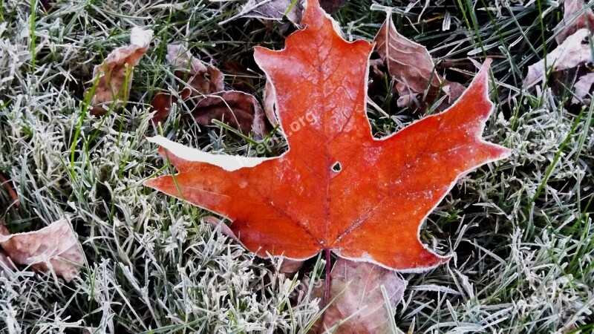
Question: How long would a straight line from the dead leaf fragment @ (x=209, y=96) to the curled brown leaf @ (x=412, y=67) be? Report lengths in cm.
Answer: About 7.3 centimeters apart.

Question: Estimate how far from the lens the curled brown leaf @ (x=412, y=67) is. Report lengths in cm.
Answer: It's 32.2 centimeters away.

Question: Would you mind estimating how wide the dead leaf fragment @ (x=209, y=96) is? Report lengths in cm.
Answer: Roughly 1.9 centimeters.

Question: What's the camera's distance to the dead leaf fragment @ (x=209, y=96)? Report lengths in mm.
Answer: Close to 322 millimeters.

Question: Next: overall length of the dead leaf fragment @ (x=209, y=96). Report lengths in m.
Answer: 0.043 meters, roughly.

